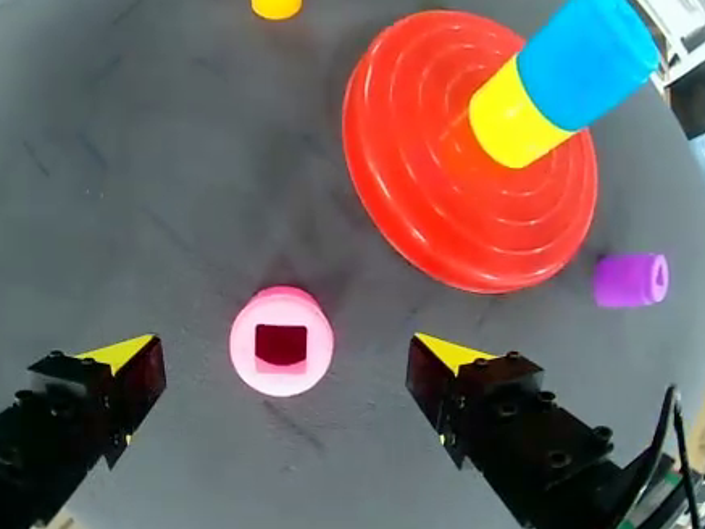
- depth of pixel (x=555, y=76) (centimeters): 10
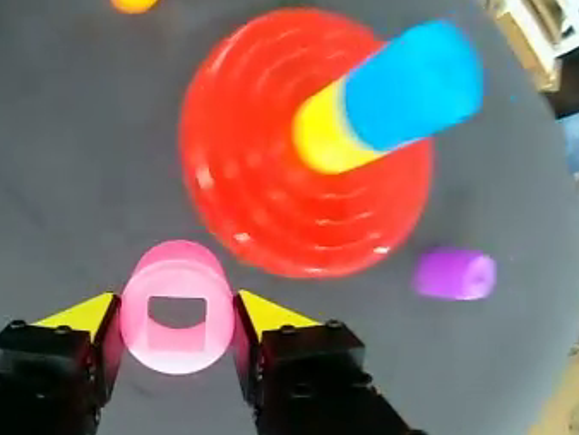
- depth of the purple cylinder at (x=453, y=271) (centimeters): 24
